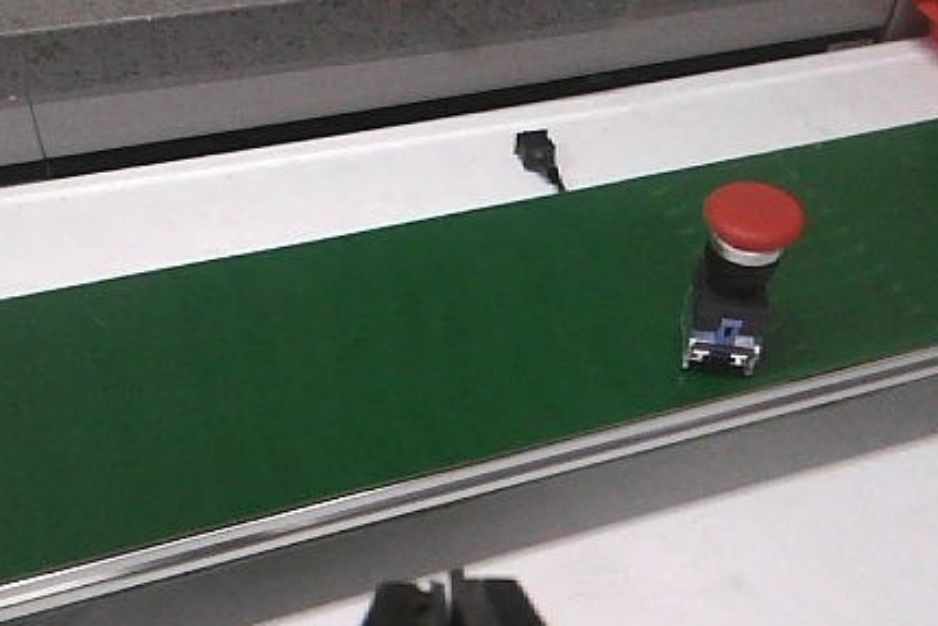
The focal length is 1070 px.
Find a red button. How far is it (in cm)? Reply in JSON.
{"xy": [753, 214], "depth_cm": 42.5}
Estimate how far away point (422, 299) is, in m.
0.475
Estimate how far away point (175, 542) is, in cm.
38.8
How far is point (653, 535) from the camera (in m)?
0.479
